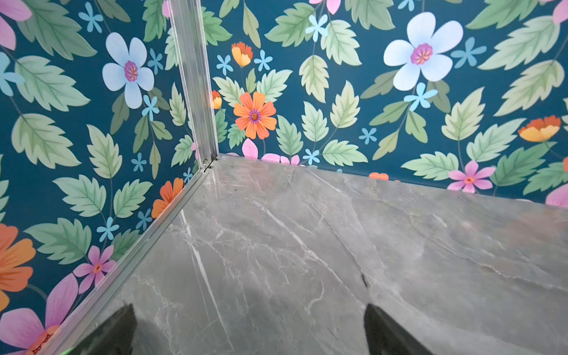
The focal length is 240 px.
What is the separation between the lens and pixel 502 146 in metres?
0.40

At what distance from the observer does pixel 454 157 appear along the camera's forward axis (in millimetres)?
420

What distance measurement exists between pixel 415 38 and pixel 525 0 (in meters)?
0.10

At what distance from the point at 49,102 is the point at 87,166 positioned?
75 millimetres

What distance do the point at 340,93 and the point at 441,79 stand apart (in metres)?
0.14

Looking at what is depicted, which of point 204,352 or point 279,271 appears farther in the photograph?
point 279,271

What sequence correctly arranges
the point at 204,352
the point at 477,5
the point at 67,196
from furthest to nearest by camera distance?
1. the point at 477,5
2. the point at 67,196
3. the point at 204,352

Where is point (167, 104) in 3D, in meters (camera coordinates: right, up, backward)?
(-0.198, 0.116, -0.382)

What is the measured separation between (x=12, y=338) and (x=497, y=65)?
25.31 inches

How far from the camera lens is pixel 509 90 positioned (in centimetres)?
36.4

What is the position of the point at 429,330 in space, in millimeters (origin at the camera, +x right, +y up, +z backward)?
(138, -138, -244)

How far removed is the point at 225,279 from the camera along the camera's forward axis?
267 mm

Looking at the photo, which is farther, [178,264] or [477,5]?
[477,5]

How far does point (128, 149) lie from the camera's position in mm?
317

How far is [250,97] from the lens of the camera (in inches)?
17.65

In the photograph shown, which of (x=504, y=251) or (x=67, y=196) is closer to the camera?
(x=67, y=196)

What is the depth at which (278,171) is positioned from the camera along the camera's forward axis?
445 mm

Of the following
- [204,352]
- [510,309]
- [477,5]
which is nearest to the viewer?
[204,352]

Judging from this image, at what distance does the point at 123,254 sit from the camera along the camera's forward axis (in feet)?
1.05

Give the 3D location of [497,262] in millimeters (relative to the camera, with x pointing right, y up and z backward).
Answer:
(250, -95, -313)

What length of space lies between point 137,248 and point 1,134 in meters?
0.18

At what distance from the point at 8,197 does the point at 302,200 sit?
1.135ft

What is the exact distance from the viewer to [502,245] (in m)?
0.34
